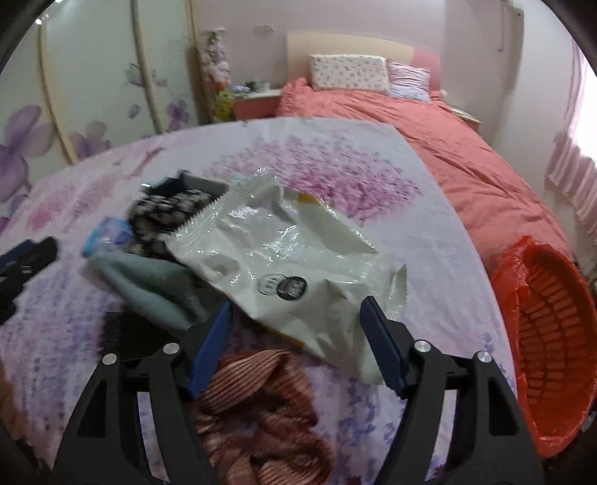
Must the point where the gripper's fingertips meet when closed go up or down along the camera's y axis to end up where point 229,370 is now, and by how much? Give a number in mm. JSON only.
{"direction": "down", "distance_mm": 21}

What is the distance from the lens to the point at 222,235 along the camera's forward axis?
0.423ft

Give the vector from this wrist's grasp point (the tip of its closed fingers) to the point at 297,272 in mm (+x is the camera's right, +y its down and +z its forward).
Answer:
(-2, -21, -6)

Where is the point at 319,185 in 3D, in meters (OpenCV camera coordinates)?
(0.021, -0.060, 0.233)

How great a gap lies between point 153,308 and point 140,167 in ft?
1.028

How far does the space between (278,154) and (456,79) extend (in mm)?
2616

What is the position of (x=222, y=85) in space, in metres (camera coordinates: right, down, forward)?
(-0.679, -1.407, 1.606)

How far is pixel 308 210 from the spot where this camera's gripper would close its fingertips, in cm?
6.6

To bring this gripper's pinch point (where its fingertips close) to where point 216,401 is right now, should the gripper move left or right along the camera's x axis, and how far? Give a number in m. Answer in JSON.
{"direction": "left", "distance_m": 0.038}

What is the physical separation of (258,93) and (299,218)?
1.986 metres

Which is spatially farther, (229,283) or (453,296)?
(453,296)

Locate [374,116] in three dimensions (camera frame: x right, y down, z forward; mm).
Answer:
(452, -757, 1162)

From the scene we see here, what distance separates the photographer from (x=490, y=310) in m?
0.129

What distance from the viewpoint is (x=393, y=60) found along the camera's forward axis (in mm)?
1433

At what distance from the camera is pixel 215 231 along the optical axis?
0.422 feet

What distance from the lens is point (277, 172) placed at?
0.252 metres

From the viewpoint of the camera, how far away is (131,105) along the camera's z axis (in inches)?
36.68

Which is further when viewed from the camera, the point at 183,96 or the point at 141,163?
the point at 183,96

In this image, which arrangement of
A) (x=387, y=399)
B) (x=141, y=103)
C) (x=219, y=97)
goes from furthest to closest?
1. (x=219, y=97)
2. (x=141, y=103)
3. (x=387, y=399)

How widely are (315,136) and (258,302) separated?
286mm

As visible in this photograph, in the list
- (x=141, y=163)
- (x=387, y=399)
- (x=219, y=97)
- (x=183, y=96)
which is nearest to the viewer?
(x=387, y=399)

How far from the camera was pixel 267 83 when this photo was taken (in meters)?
1.667

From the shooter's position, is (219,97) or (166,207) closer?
(166,207)

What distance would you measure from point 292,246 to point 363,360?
0.078 m

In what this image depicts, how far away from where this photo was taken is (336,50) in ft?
4.687

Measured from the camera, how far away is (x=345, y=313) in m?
0.110

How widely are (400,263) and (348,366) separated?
9.3 centimetres
